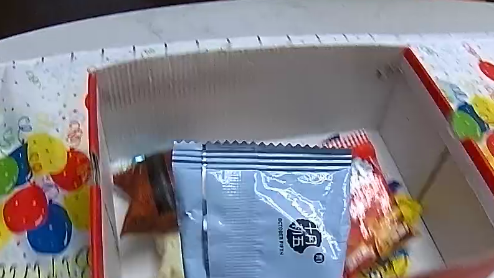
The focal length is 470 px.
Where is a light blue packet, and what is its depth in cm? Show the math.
Position in the image: (264, 212)
Endpoints: (184, 263), (342, 268)
Size in the image = sqrt((342 - 184)^2 + (268 - 263)^2) = 158 px
Actual size: about 4.9 cm
Depth = focal length * actual size / size in the image = 470 * 4.9 / 158 = 14.6 cm
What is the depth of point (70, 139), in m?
0.434
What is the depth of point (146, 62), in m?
0.354
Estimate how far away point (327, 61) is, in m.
0.395
